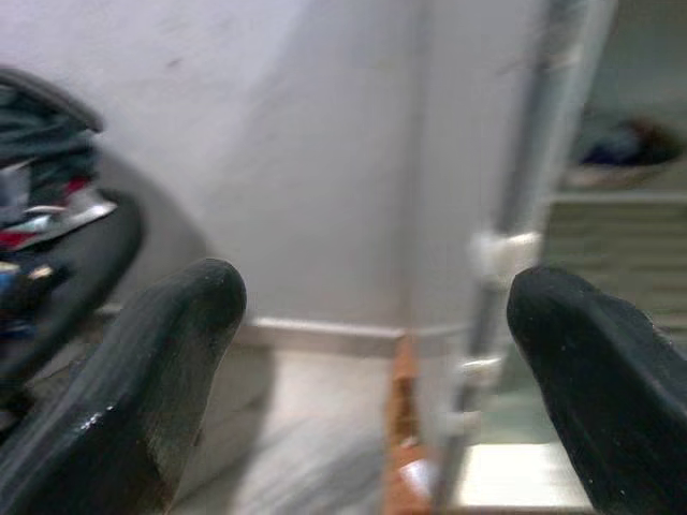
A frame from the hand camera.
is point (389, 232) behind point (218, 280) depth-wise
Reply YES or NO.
YES
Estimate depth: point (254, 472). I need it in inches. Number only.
33.3
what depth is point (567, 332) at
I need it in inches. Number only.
3.1
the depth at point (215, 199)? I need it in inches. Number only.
33.7
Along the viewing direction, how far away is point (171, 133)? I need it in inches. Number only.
31.1
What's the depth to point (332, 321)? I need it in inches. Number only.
39.4
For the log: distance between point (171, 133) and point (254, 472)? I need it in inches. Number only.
26.1
